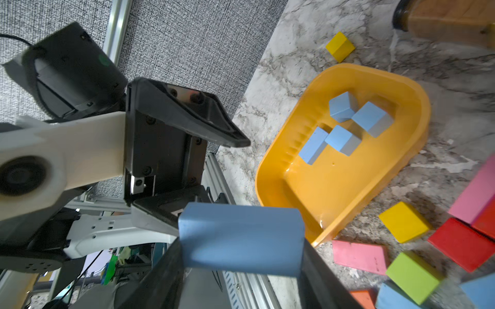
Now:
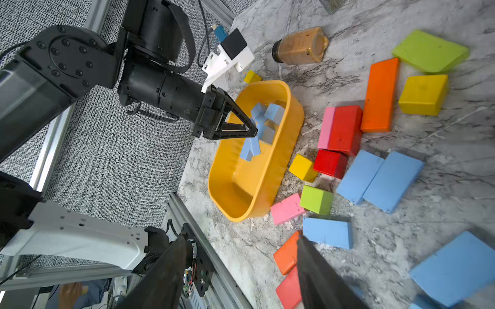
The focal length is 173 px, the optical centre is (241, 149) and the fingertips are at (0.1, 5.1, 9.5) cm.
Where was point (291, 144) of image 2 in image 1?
[391, 177]
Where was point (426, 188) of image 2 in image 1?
out of view
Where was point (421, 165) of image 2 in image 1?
out of view
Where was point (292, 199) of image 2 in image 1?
[371, 251]
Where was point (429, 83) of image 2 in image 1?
out of view
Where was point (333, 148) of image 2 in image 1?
[481, 229]
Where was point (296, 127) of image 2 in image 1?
[410, 156]
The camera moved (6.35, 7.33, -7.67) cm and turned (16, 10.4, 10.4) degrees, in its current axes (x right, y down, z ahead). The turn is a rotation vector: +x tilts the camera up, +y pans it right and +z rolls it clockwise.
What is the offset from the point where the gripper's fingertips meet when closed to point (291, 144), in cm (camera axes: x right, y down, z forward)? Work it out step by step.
In image 1: (391, 177)
Lens distortion: small
With the camera's turn undone = (391, 177) rotated by (-16, -10.4, -10.4) degrees = (356, 199)
Parallax in x = 356 - 291 = 65 px
Pixels from centre = 356 - 241 = 115 px
Depth = (focal length · move right - pixels from centre · move ahead) / parallax = (173 · 6.35 - 115 · (-7.67)) / 65 = (1098.55 - (-882.05)) / 65 = 1980.6 / 65 = 30.5 cm
Right of the camera = (x - centre x) · depth / focal length = (291 - 241) · 30.5 / 173 = 8.8 cm
Down from the camera = (y - centre y) · depth / focal length = (144 - 149) · 30.5 / 173 = -0.9 cm
From the fingertips = (right, down, depth) - fingertips = (8.8, -0.9, 30.5) - (0.1, 5.1, 9.5) = (8.7, -6.0, 21.0) cm
Between the fingers? no
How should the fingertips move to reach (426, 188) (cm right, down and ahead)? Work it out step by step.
In image 1: out of view, so can't triangulate
Depth by eye ≈ 18.2 cm
Right of the camera ≈ 19.6 cm
Down from the camera ≈ 3.8 cm
From the fingertips = (right, down, depth) - fingertips = (19.6, 3.8, 18.2) - (0.1, 5.1, 9.5) = (19.5, -1.3, 8.7) cm
Between the fingers? no
